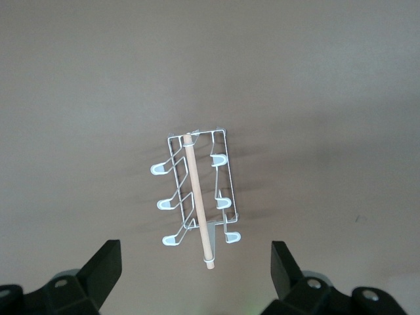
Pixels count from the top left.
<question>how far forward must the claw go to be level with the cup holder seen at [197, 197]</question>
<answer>271 millimeters.</answer>
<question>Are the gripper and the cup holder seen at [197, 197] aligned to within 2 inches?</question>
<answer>Yes.</answer>
